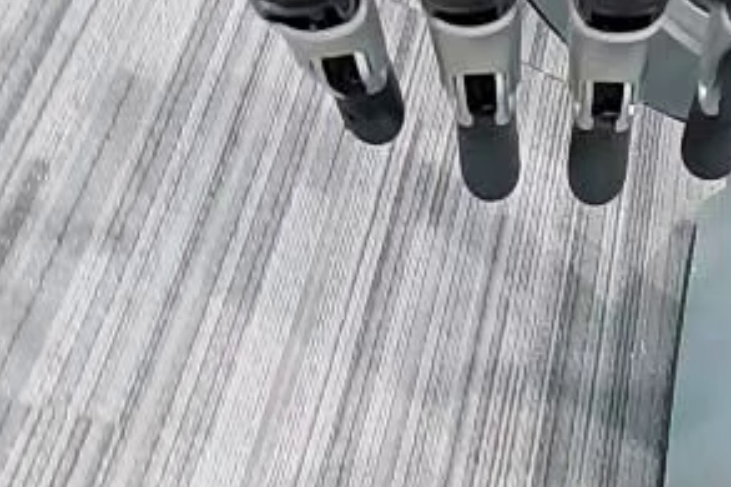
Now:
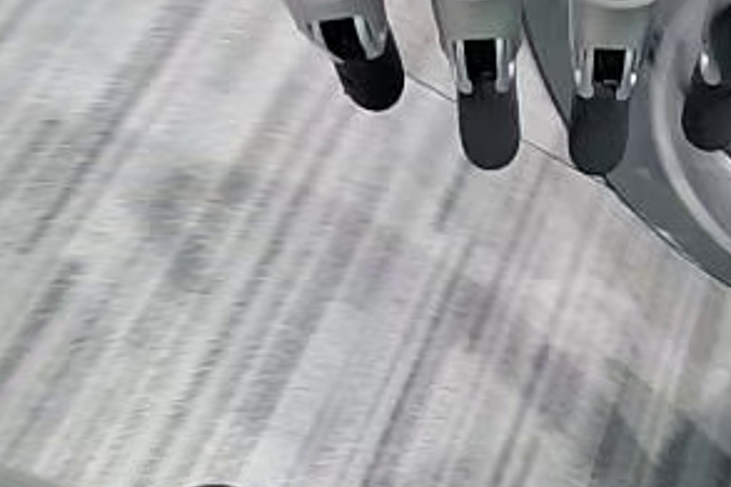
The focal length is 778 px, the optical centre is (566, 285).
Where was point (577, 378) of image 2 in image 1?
[534, 242]
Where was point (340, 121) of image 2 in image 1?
hidden
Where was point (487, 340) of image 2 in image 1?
[449, 215]
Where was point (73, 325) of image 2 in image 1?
[53, 226]
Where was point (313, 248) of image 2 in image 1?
[272, 138]
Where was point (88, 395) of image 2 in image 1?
[80, 290]
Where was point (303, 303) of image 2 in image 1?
[271, 190]
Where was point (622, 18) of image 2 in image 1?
on the gripper
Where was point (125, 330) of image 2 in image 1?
[105, 227]
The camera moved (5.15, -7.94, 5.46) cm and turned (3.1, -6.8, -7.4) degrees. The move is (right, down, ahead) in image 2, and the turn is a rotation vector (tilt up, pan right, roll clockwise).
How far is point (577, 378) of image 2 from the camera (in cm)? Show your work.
In image 1: (534, 242)
Lens distortion: small
With the camera's turn undone = (534, 242) rotated by (-3.1, 6.8, 7.4) degrees = (629, 286)
Parallax in y = 286 - 378 = -92 px
Pixels from centre = 286 - 285 = 1 px
Depth = (focal length × move down - pixels from centre × move ahead) / parallax = (778 × (-7.94) - 1 × 5.46) / (-92) = (-6177.32 - 5.46) / (-92) = -6182.78 / (-92) = 67.2 cm
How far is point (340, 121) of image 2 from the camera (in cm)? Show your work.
In image 1: hidden, so can't triangulate
Estimated depth ≈ 64.4 cm
